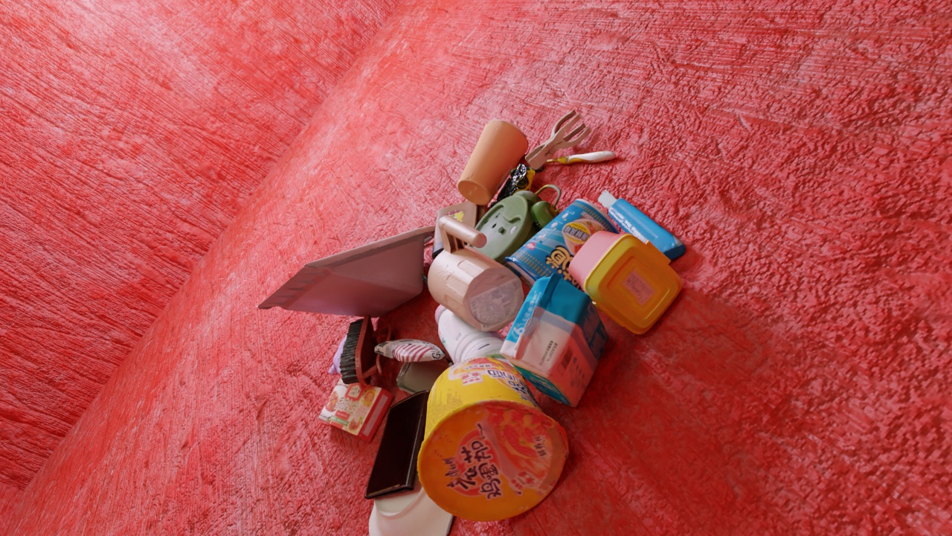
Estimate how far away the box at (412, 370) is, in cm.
90.9
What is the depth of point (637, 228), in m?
0.770
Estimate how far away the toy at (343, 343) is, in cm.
114.2
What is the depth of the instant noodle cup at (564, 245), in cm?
78.0
